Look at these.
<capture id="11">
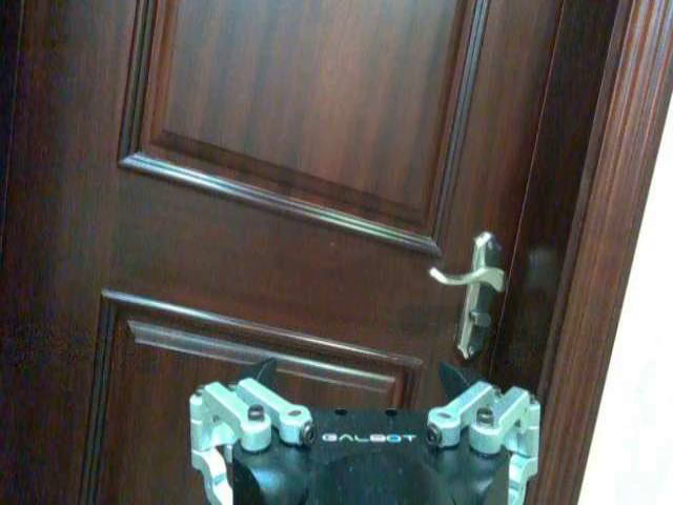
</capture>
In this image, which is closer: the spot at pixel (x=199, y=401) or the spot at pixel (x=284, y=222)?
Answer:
spot at pixel (x=199, y=401)
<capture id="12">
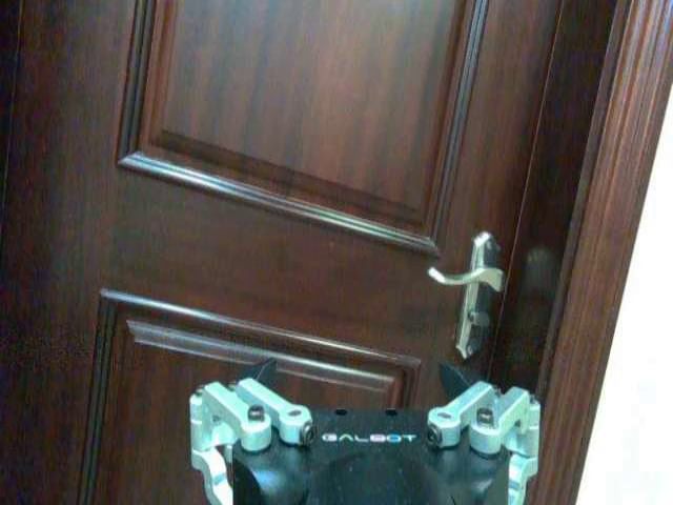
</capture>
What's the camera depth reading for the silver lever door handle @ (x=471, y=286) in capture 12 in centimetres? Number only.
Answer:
49.9
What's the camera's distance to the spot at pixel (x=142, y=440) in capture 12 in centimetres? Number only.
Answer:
46.4
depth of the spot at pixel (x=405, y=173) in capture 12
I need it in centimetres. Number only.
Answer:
48.3
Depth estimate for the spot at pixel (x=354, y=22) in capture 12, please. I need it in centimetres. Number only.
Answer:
45.6
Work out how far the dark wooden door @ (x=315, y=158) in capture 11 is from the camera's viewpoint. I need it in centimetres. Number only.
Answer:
46.3
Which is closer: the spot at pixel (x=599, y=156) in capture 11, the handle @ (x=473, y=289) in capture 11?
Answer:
spot at pixel (x=599, y=156) in capture 11
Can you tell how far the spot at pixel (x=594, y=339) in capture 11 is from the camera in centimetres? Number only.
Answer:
41.5
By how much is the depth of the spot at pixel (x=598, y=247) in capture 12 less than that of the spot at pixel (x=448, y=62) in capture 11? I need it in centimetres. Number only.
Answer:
6.5
